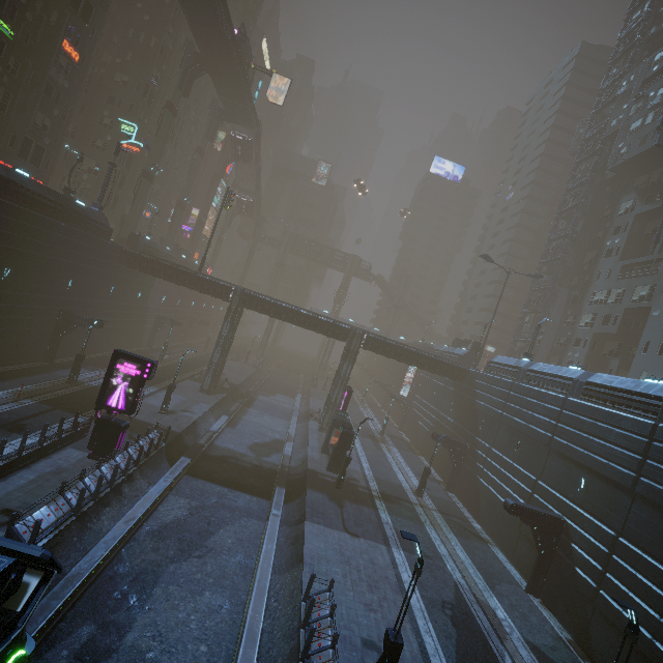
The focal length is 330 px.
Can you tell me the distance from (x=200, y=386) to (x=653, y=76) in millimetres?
65648

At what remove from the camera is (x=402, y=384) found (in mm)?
58219

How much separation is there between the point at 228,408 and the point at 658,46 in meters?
74.3

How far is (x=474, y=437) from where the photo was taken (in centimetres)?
3127

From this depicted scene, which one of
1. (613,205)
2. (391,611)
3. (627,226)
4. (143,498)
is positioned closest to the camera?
(391,611)

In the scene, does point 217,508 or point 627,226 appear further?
point 627,226

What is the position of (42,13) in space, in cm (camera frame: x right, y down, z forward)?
(-2631, -2896, 3023)

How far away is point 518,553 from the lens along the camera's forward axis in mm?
22328

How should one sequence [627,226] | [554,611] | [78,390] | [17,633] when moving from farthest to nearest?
[627,226] > [78,390] > [554,611] > [17,633]

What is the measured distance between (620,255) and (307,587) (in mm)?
48661

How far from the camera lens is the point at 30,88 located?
30688mm

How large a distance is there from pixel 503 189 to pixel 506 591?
272ft

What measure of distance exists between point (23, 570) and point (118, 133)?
5239 cm

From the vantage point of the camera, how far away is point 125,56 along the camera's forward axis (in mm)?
43094

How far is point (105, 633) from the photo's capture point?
1108cm

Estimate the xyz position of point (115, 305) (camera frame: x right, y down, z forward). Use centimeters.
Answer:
(-2388, -292, 3666)

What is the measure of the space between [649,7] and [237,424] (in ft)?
254

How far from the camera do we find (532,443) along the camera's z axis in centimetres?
2436

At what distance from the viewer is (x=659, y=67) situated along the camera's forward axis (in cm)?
3994

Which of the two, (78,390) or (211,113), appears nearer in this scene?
(78,390)

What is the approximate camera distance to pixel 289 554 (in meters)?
17.2

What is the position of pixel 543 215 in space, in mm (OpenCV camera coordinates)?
(42897, -23389, 67125)

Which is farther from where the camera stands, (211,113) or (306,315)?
(211,113)
